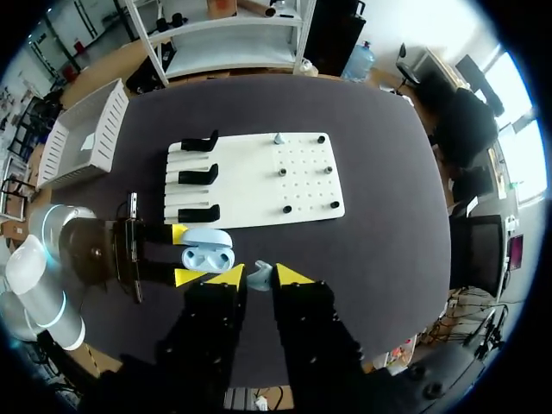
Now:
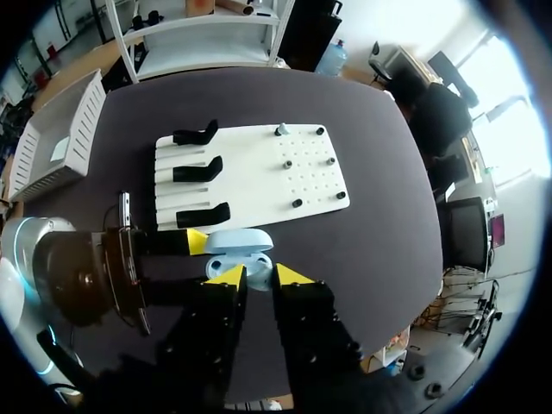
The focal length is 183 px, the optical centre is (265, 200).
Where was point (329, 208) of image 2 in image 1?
[321, 216]
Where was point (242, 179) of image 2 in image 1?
[239, 184]
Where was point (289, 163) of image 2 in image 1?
[283, 171]
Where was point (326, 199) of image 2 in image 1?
[319, 207]
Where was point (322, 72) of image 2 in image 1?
[349, 74]
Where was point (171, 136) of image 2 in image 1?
[180, 143]
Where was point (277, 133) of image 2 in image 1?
[275, 141]
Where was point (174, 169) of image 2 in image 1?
[180, 173]
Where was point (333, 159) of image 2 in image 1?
[330, 169]
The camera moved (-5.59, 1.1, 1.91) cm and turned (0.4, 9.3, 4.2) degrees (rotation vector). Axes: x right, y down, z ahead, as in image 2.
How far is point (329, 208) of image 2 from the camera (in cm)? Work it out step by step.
Match in image 1: (321, 216)
Lens distortion: small
With the camera's turn undone = (321, 216) rotated by (-0.4, -9.3, -4.2) degrees = (291, 214)
Shift in x = 291 - 329 = -38 px
Pixels from centre = 291 - 265 = 26 px
Depth = (focal length * move right - pixels from centre * move ahead) / shift = (183 * (-5.59) - 26 * 1.91) / (-38) = (-1022.97 - 49.66) / (-38) = -1072.63 / (-38) = 28.2 cm
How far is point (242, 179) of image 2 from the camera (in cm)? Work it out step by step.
Match in image 1: (239, 184)
Lens distortion: small
With the camera's turn undone = (239, 184) rotated by (-0.4, -9.3, -4.2) degrees = (207, 188)
Shift in x = 207 - 242 = -35 px
Pixels from centre = 207 - 265 = -58 px
Depth = (focal length * move right - pixels from centre * move ahead) / shift = (183 * (-5.59) - (-58) * 1.91) / (-35) = (-1022.97 - (-110.78)) / (-35) = -912.19 / (-35) = 26.1 cm
